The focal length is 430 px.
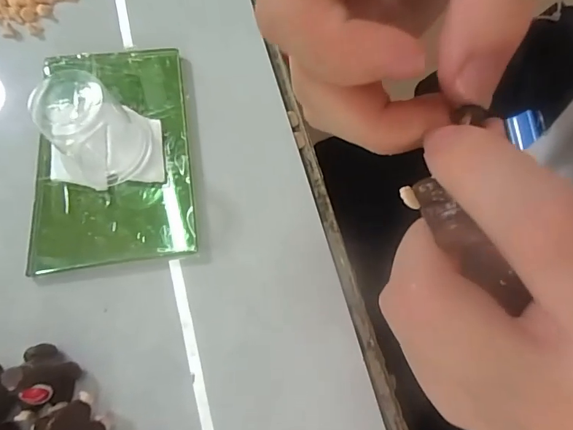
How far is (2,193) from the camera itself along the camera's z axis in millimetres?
184

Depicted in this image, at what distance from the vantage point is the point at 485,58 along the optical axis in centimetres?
10.7

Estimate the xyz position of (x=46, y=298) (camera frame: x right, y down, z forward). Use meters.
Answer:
(-0.096, 0.033, 0.170)

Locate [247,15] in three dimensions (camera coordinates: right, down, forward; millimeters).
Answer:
(-20, -102, 219)

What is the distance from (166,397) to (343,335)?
0.230 feet

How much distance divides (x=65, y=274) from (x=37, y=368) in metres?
0.04

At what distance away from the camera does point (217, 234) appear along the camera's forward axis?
0.18 m

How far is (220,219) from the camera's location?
18.3 centimetres

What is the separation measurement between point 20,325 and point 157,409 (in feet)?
0.21

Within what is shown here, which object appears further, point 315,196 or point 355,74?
point 315,196

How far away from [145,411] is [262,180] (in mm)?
104

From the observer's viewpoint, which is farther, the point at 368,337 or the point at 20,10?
the point at 20,10

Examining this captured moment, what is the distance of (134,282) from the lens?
17.3 cm

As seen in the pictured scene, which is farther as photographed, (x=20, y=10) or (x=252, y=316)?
(x=20, y=10)

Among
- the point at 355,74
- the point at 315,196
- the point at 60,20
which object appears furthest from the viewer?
the point at 60,20

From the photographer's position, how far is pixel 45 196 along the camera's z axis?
180 mm

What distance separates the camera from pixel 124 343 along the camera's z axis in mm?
165

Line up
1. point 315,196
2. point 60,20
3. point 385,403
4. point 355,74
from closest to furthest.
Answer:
point 355,74
point 385,403
point 315,196
point 60,20

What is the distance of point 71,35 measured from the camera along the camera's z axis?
21.3 cm

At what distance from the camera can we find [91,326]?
0.550 ft

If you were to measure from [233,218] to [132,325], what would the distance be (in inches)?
2.31

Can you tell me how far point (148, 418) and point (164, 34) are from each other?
0.17 metres

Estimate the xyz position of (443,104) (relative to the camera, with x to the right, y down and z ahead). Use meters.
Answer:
(0.041, -0.029, 0.113)
